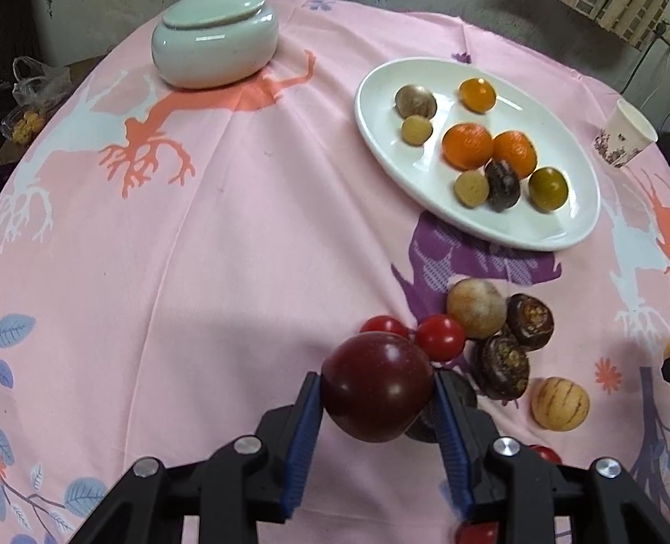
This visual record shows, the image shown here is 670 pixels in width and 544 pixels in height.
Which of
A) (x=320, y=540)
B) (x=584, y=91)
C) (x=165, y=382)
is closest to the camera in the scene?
(x=320, y=540)

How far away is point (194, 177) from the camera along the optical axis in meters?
0.25

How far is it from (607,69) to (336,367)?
129.5 centimetres

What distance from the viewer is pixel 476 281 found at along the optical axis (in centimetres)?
20.9

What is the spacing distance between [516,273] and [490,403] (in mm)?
110

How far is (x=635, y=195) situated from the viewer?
0.32 m

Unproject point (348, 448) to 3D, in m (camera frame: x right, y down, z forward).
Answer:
(0.006, 0.102, 0.183)

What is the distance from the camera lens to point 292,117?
0.29m

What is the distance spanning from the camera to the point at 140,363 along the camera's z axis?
0.19 meters

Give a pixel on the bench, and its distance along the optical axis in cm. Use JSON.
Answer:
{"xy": [205, 271], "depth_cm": 22.0}

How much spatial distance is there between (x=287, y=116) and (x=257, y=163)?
0.06m

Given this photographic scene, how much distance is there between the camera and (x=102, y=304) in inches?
7.79

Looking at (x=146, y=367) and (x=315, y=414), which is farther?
(x=146, y=367)

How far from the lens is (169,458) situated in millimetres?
165

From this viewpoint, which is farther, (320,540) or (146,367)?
(146,367)

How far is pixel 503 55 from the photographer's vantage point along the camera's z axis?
41.8 centimetres

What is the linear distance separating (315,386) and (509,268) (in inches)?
8.08

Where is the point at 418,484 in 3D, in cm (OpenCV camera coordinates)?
(4.7, 12.7, 17.6)
